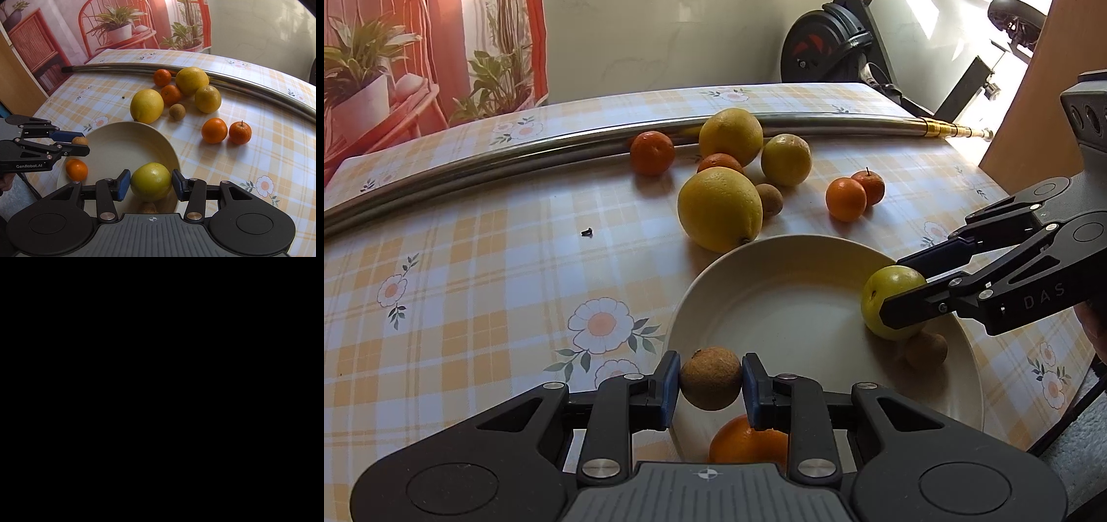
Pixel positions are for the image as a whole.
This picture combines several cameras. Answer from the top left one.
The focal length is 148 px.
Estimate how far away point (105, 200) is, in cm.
7.0
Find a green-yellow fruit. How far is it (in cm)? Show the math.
Location: (151, 180)
Edge pixels: (134, 194), (169, 171)
Size in the image = √((169 - 134)² + (194 - 171)²) = 42 px
Actual size ≈ 3.9 cm
Depth = focal length × actual size / size in the image = 148 × 3.9 / 42 = 13.7 cm
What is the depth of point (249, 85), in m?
0.223
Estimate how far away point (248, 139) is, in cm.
17.6
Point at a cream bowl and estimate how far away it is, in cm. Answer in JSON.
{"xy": [122, 136], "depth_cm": 24.0}
